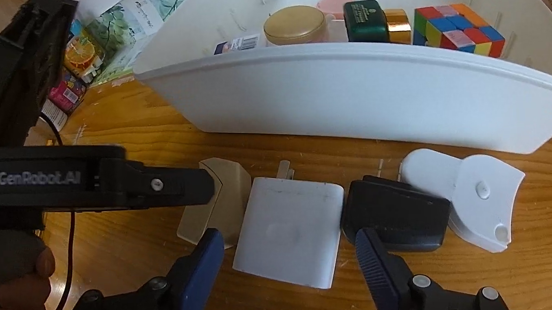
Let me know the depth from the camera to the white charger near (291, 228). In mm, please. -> 128mm
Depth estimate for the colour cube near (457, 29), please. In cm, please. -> 12.7cm
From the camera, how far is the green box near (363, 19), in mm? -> 135mm
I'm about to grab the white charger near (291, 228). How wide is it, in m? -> 0.054m
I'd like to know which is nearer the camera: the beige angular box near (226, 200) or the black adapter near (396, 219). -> The black adapter
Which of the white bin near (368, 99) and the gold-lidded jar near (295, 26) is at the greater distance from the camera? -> The gold-lidded jar
